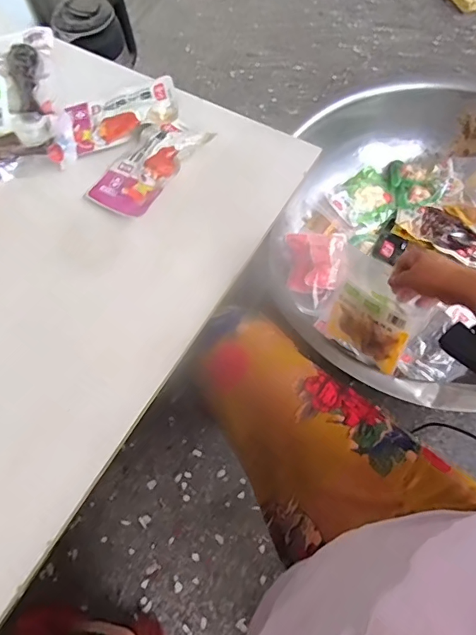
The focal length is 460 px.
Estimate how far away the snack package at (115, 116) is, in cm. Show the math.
Opposite edges: (73, 132), (175, 99)
Physical span ≈ 12.0 cm
Span in the image = √((175 − 73)² + (132 − 99)²) = 107 px
Distance = focal length × physical span ÷ span in the image = 460 × 12.0 ÷ 107 = 51.6 cm
